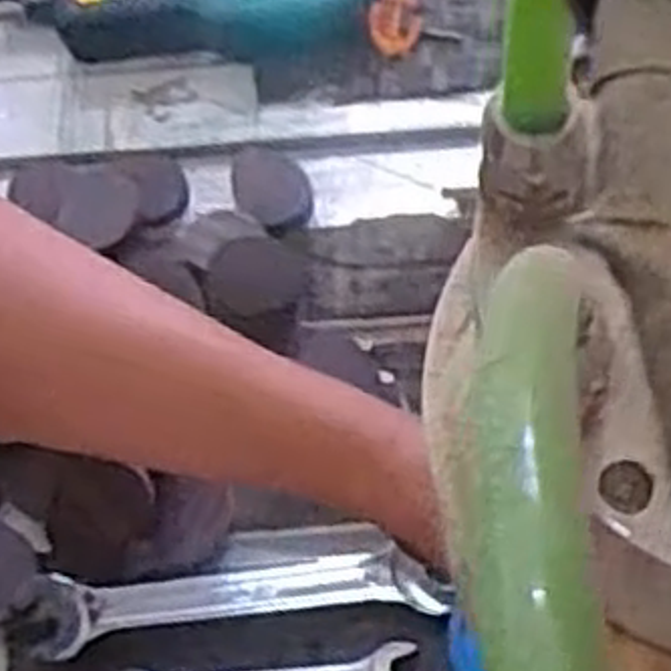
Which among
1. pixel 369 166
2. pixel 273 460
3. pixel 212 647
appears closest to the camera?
pixel 273 460

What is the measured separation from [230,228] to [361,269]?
64mm

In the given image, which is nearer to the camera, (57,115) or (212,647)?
(212,647)

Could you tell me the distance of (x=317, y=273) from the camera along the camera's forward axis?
2.147 ft

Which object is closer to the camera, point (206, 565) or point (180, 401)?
point (180, 401)

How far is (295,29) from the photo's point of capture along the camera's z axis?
2.286ft

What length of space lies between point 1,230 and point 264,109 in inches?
9.66

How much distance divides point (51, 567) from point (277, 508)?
3.95 inches

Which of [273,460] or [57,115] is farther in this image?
[57,115]

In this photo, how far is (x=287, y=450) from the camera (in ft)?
1.493

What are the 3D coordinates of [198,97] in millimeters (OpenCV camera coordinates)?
(-66, -117, 703)

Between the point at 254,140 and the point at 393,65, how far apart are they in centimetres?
7.9

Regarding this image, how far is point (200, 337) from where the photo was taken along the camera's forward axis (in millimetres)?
477

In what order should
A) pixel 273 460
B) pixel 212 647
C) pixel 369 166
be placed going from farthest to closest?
pixel 369 166, pixel 212 647, pixel 273 460

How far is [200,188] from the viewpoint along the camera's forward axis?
0.685 metres

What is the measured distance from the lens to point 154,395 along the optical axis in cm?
46.1

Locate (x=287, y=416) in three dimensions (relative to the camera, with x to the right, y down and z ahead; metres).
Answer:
(-0.016, 0.027, 0.457)

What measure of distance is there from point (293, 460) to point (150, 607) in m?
0.170

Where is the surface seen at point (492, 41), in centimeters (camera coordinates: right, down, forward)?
(7.9, -14.6, 69.0)

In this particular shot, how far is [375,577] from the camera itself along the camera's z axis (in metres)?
0.587

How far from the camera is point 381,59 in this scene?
695mm

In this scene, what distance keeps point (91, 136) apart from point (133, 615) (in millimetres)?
250

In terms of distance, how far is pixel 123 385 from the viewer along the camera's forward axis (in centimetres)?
46.2
